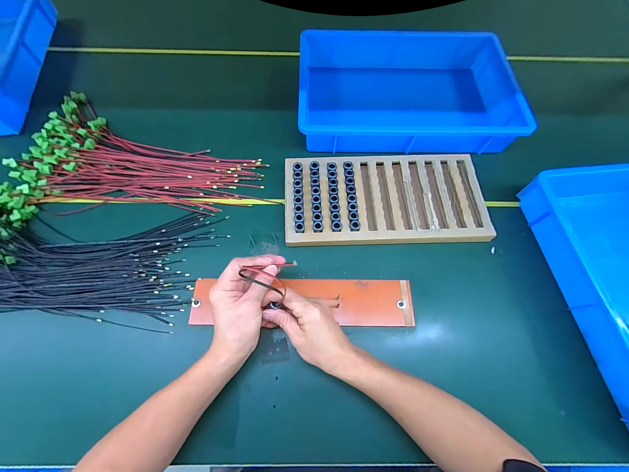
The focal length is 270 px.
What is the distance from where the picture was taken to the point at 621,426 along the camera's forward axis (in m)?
0.358

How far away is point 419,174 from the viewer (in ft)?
1.647

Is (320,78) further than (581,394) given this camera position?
Yes

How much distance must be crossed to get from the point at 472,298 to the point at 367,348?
195 mm

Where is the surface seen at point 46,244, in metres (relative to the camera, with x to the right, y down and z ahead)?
(-0.453, 0.015, 0.450)

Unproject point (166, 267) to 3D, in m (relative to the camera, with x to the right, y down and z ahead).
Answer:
(-0.246, 0.051, 0.443)

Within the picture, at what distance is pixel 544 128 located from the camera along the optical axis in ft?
1.972

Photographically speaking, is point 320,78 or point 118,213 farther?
point 320,78

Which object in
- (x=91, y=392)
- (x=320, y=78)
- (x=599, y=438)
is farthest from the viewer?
(x=320, y=78)

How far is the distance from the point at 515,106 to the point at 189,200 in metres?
0.637

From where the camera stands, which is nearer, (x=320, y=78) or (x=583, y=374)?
(x=583, y=374)

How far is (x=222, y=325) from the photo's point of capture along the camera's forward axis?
33.3 centimetres

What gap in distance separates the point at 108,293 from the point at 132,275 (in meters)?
0.043

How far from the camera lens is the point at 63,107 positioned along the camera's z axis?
542mm

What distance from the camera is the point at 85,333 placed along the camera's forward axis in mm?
458

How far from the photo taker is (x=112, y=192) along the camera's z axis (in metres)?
0.494

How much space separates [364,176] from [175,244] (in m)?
0.360

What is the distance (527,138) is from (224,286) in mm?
735

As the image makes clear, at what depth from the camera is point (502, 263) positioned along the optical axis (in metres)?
0.458

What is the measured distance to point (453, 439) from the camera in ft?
0.991

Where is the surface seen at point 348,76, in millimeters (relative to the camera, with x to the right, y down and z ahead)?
(80, -378, 634)

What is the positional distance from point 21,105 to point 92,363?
21.47 inches

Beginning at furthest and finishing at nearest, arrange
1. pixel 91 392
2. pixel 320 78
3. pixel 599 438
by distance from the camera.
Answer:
pixel 320 78, pixel 91 392, pixel 599 438
